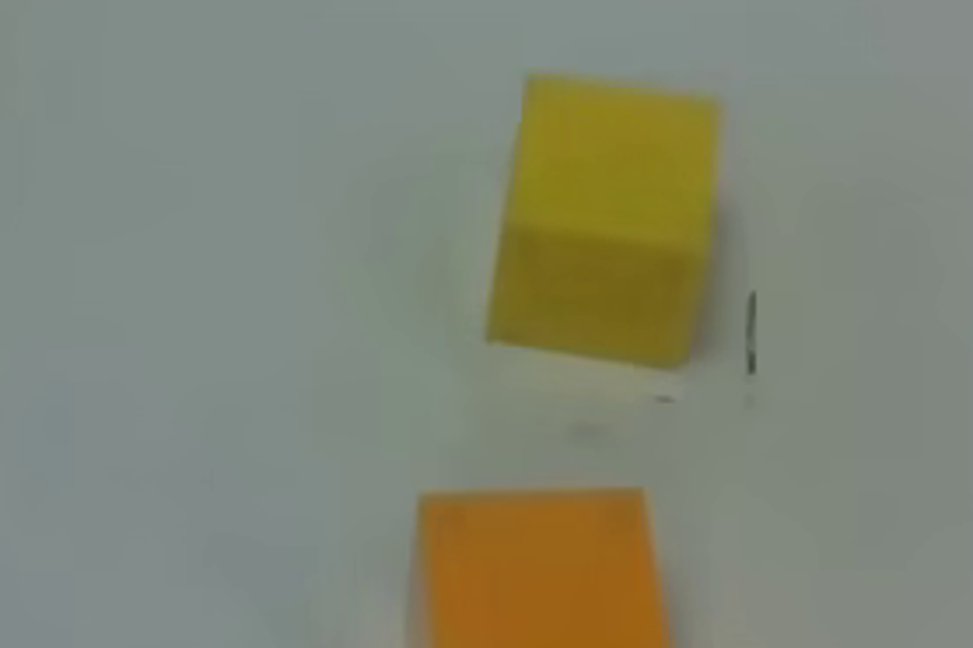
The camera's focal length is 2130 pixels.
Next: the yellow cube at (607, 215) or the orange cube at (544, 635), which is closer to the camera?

the orange cube

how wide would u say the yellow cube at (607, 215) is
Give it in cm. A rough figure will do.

4 centimetres

